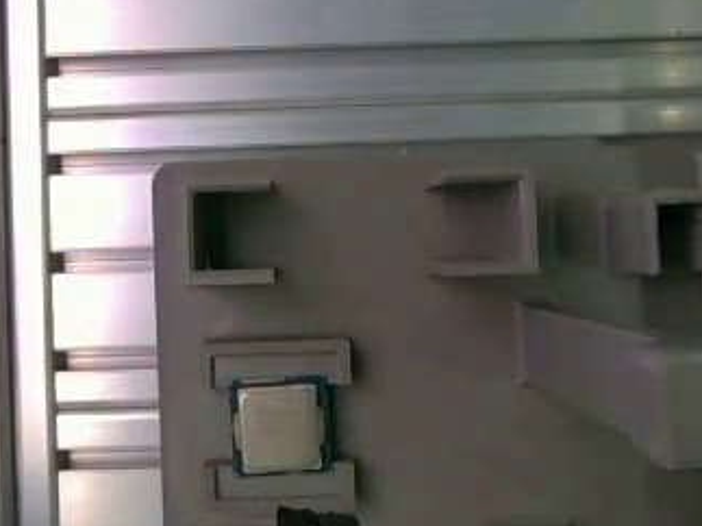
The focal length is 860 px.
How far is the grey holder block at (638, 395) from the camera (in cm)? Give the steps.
Actual size ≈ 2.7 cm
Endpoints: (630, 442), (650, 337)
Size in the image = sqrt((650 - 630)^2 + (442 - 337)^2) = 107 px
Depth = focal length * actual size / size in the image = 860 * 2.7 / 107 = 21.7 cm
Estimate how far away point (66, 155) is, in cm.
35.5
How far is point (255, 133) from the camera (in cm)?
35.1
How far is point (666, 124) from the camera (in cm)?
35.1
